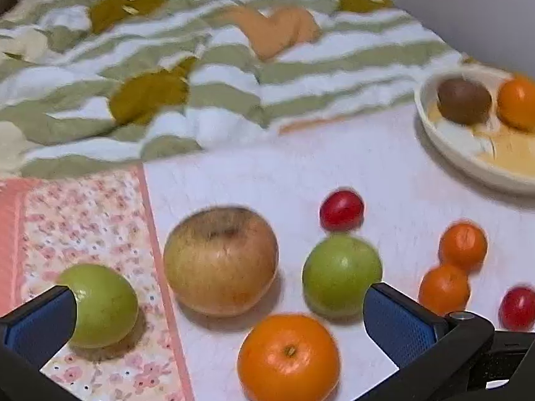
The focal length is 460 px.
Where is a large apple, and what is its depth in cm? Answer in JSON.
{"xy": [221, 262], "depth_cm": 26.2}
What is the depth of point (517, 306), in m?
0.26
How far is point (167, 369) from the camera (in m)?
0.27
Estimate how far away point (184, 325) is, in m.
0.29
